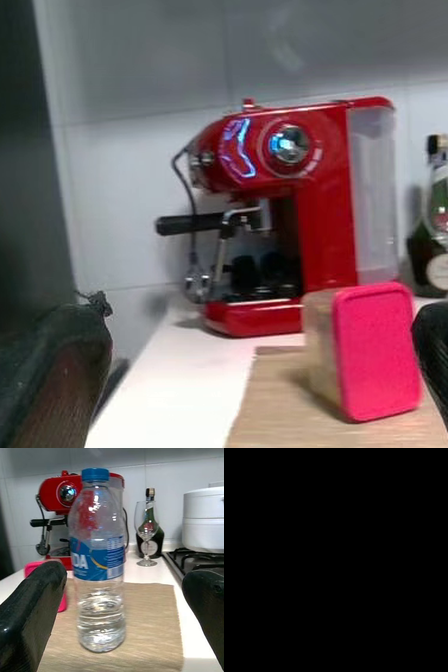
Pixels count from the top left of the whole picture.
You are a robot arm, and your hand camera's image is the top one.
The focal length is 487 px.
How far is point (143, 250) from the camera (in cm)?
79.6
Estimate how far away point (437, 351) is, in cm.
9.0
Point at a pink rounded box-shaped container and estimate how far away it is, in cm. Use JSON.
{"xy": [366, 351], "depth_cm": 32.6}
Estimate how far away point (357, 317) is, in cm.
32.4
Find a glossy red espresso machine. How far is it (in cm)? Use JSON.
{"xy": [300, 209], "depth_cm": 57.4}
